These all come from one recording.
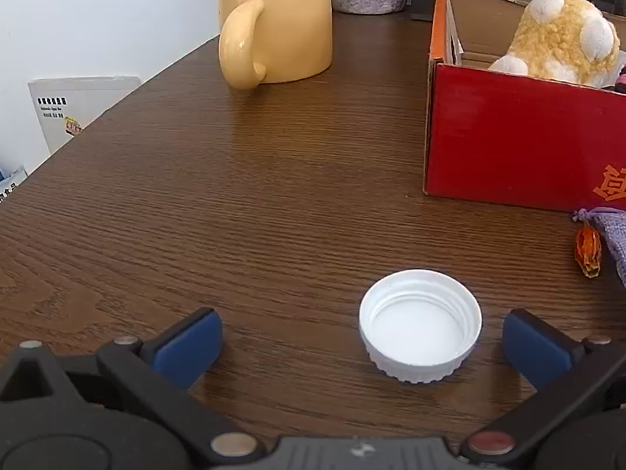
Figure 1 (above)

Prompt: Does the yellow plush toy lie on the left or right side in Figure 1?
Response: Right

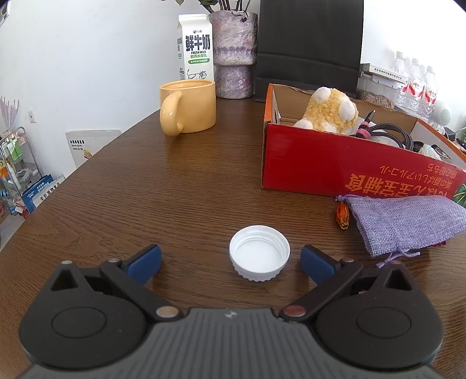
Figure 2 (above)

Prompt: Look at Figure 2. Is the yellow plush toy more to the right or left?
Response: Right

